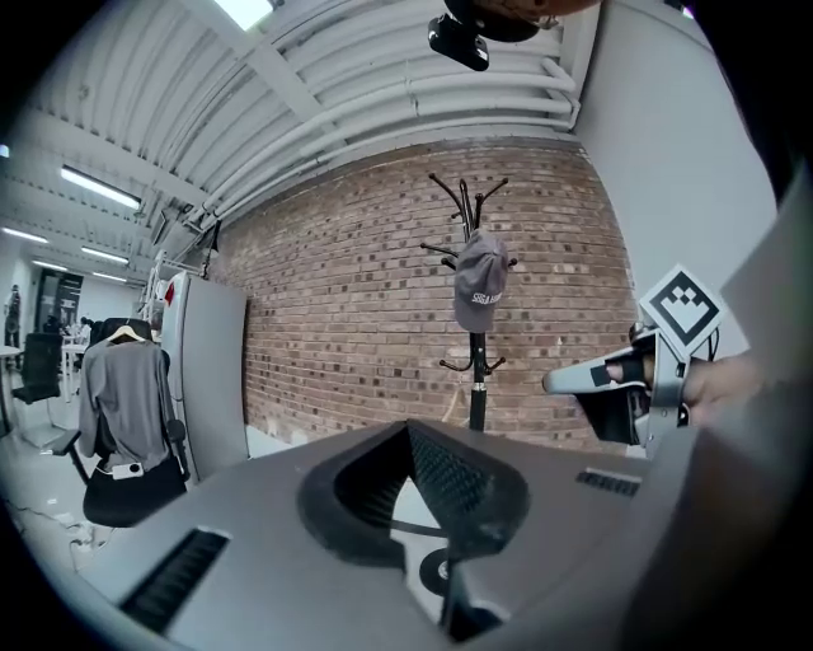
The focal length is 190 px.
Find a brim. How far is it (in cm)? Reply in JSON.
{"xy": [475, 319], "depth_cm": 55.0}
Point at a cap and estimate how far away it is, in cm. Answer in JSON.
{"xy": [480, 275], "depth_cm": 45.7}
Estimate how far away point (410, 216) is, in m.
1.089
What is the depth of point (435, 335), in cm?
97.9
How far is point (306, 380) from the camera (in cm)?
117.5
